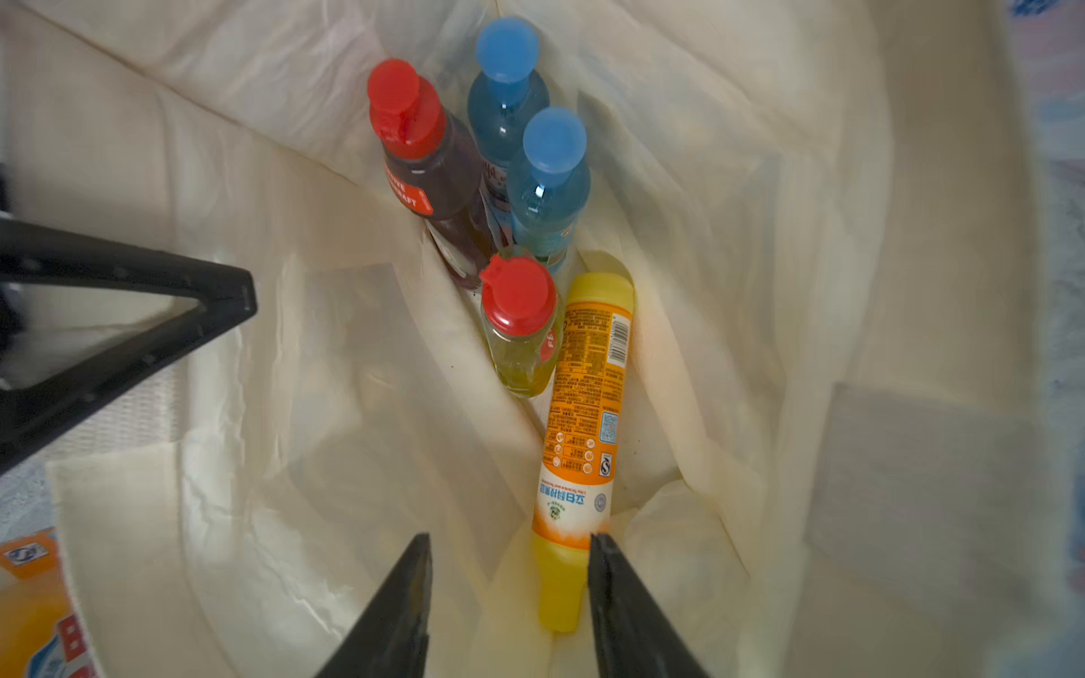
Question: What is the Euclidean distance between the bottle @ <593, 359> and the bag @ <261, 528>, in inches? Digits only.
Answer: 8.7

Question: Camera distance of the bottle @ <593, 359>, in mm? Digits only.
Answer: 290

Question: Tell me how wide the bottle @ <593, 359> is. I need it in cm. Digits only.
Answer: 5.5

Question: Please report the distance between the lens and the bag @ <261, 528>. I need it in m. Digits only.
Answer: 0.175

